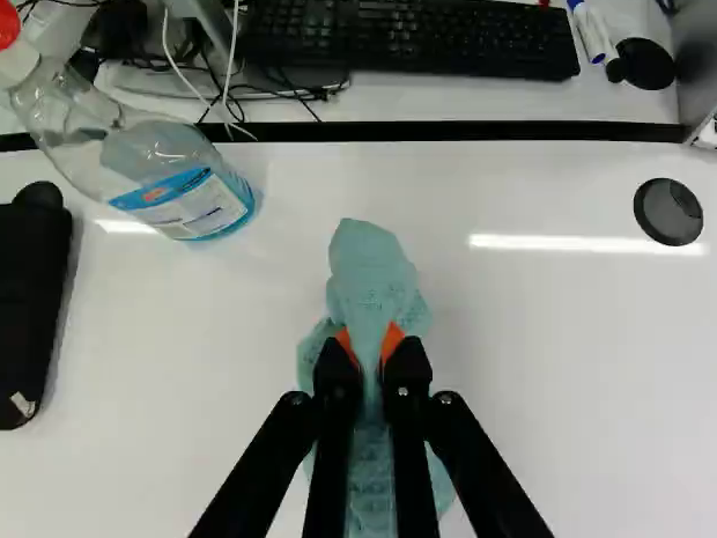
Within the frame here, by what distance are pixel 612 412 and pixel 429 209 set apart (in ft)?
1.000

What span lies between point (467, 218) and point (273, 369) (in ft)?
0.967

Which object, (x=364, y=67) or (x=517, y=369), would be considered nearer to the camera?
(x=517, y=369)

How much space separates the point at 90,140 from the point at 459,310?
1.177 ft

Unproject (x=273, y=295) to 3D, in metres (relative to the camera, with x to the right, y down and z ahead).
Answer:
(-0.102, 0.032, 0.336)

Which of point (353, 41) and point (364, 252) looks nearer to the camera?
point (364, 252)

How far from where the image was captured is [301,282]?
33.7 cm

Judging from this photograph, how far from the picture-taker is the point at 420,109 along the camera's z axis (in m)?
0.374

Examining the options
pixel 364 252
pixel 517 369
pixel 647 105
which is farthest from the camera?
pixel 647 105

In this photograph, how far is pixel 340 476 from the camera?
9.0cm

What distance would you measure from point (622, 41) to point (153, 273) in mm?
708

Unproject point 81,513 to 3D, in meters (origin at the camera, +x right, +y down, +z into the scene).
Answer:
(-0.308, 0.271, 0.288)

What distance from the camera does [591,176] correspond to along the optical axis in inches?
13.40

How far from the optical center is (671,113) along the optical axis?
34.5cm

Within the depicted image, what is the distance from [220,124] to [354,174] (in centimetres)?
19.8

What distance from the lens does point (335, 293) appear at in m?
0.142

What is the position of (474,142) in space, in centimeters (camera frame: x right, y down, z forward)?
(15.3, -16.5, 36.4)

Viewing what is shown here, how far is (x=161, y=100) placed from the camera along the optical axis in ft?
1.300

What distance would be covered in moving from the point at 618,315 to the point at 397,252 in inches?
12.49

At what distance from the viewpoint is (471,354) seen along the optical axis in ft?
0.997

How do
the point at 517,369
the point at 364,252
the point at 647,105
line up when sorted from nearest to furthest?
the point at 364,252 → the point at 517,369 → the point at 647,105

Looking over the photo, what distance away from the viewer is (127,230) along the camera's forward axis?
367mm
